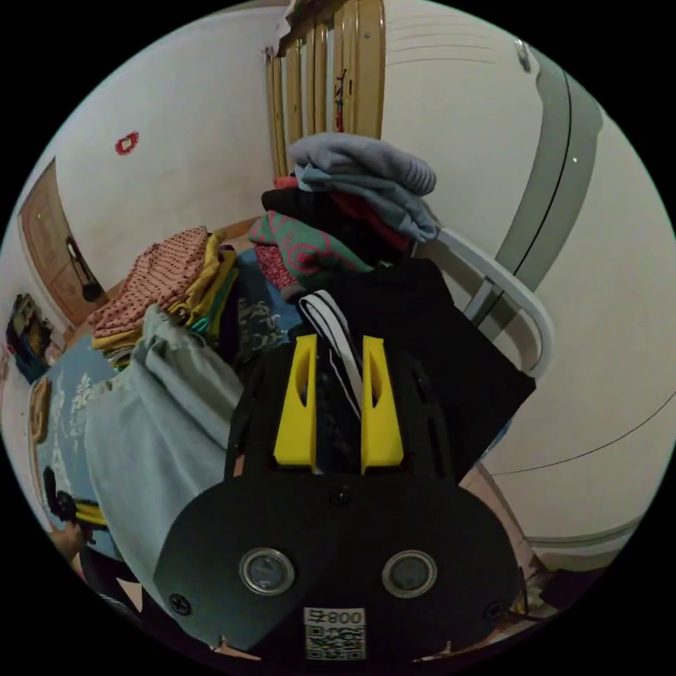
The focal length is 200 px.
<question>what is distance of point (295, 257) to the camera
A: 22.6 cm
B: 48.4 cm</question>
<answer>B</answer>
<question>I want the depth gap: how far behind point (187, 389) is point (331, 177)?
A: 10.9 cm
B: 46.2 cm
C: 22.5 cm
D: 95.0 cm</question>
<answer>A</answer>
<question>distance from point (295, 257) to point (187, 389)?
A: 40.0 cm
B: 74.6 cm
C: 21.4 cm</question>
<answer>A</answer>
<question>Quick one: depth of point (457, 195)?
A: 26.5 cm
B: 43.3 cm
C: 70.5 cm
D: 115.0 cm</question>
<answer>B</answer>
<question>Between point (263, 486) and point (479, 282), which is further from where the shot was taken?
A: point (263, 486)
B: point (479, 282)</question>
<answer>B</answer>
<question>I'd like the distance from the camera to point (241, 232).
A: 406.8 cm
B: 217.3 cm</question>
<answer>B</answer>
